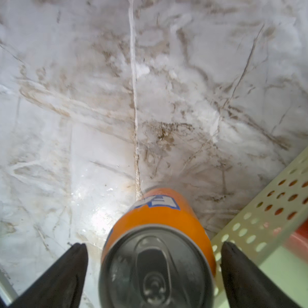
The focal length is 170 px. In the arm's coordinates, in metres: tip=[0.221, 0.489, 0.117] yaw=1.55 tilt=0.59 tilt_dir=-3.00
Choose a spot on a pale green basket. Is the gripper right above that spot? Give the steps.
Pale green basket: at (298, 170)
Spot straight below the gripper: (155, 251)
Error right in the picture ≈ 0.123 m
Error up in the picture ≈ 0.044 m
Picture right, in the arm's axes = (cos(yaw), sin(yaw)) = (cos(1.55), sin(1.55)) = (0.021, 1.000)
Picture up, in the arm's axes = (-sin(yaw), cos(yaw)) = (-1.000, 0.021)
Move = error right × picture right + error up × picture up = 0.123 × (0.021, 1.000) + 0.044 × (-1.000, 0.021) = (-0.041, 0.124) m
Goal = tip + move = (0.221, 0.489) + (-0.041, 0.124) = (0.180, 0.613) m
Length of the move = √((-0.041)² + 0.124²) = 0.131 m
Lined up (within 0.02 m)? 0.131 ≥ 0.02, so no
